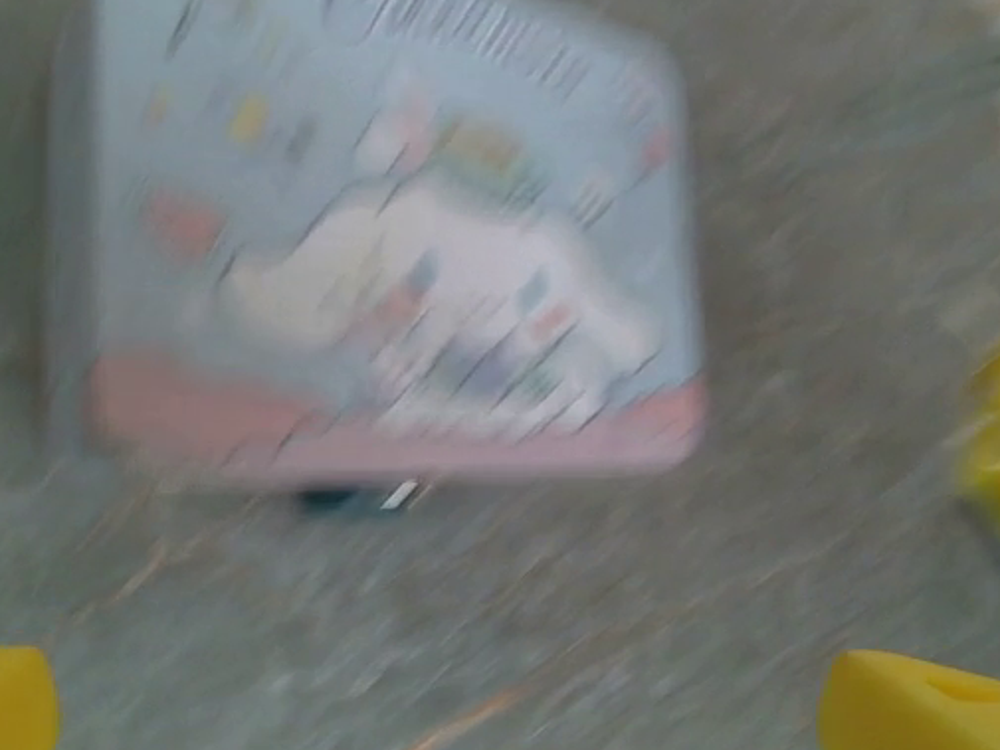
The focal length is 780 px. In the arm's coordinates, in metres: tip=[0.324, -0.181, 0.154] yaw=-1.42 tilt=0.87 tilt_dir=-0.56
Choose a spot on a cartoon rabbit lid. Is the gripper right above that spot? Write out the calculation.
Cartoon rabbit lid: at (371, 198)
Going straight down, the gripper lands at: (117, 601)
Gap right in the picture ≈ 0.030 m
Gap up in the picture ≈ 0.093 m
Picture right, in the arm's axes = (cos(yaw), sin(yaw)) = (cos(-1.42), sin(-1.42)) = (0.150, -0.989)
Picture up, in the arm's axes = (-sin(yaw), cos(yaw)) = (0.989, 0.150)
Move = gap right × picture right + gap up × picture up = 0.030 × (0.150, -0.989) + 0.093 × (0.989, 0.150) = (0.096, -0.016) m
Goal = tip + move = (0.324, -0.181) + (0.096, -0.016) = (0.420, -0.197) m
Distance to move = √(0.096² + (-0.016)²) = 0.097 m
Lined up (within 0.02 m)? 0.097 ≥ 0.02, so no
